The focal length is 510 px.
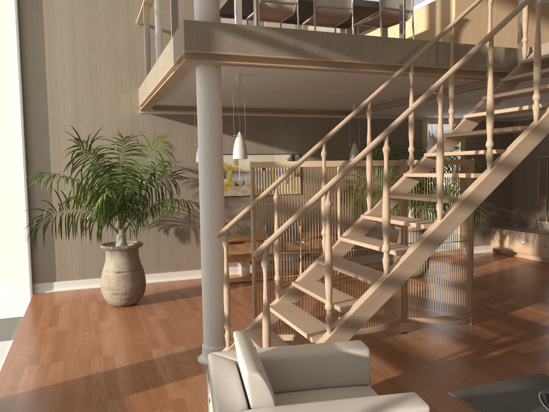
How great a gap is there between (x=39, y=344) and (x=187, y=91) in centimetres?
306

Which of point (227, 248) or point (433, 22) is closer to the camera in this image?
point (227, 248)

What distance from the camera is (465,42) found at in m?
5.95

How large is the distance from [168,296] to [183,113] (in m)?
2.59

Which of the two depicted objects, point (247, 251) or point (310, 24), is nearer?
point (310, 24)

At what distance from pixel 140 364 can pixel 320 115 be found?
5.00 metres

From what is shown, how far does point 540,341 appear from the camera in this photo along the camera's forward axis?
4588 millimetres

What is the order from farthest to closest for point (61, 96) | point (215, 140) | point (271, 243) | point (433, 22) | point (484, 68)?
point (61, 96) > point (433, 22) > point (484, 68) > point (215, 140) > point (271, 243)

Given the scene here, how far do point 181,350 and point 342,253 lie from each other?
1.66 m

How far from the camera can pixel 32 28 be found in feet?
21.7

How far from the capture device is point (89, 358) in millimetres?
4369

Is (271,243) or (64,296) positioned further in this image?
(64,296)

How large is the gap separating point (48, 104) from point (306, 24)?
354 centimetres

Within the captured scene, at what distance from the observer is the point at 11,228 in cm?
523

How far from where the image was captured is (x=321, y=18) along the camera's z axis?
17.6 ft

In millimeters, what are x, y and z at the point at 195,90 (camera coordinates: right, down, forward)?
(-892, -1304, 5812)

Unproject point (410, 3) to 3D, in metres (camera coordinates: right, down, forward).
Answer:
(1.42, -2.12, 5.38)

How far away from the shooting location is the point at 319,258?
13.9 feet

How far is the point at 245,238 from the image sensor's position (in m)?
7.34

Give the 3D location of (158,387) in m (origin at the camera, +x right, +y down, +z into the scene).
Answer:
(-0.85, 1.33, 3.77)

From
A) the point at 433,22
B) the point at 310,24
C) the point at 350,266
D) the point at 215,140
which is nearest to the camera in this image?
the point at 350,266

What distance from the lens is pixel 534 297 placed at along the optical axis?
6089mm

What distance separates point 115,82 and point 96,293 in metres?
2.83
